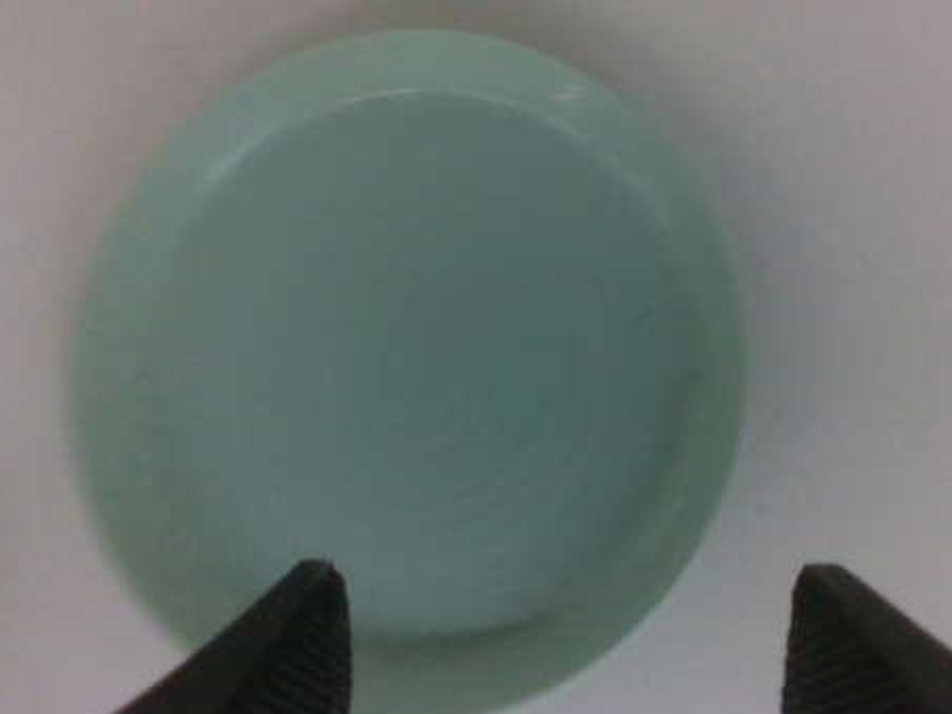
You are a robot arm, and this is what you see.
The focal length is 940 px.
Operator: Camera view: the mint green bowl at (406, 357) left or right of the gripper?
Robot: Left
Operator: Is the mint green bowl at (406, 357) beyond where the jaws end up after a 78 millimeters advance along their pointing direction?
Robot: Yes
